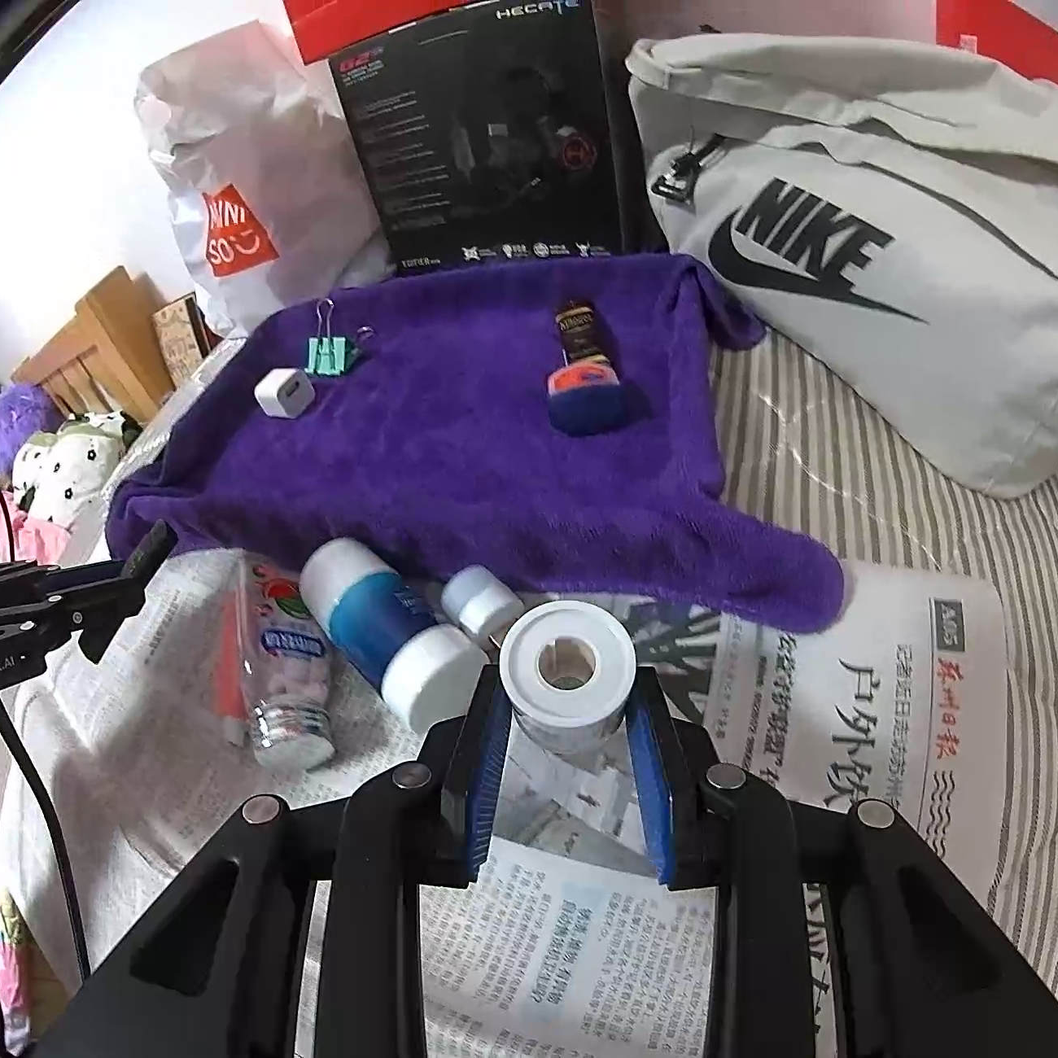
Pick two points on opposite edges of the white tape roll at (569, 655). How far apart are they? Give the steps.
Actual size ≈ 2.8 cm
Edge pixels: (511, 700), (633, 651)
Size in pixels = √((633 − 511)² + (700 − 651)²) = 131 px
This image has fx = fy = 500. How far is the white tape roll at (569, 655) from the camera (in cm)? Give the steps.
Distance from the camera = focal length × actual size ÷ size in pixels = 500 × 2.8 ÷ 131 = 10.7 cm
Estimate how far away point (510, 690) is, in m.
0.10
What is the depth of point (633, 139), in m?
0.26
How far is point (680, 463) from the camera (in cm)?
17.2
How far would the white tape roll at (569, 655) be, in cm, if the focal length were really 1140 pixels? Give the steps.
Distance from the camera = focal length × actual size ÷ size in pixels = 1140 × 2.8 ÷ 131 = 24.4 cm
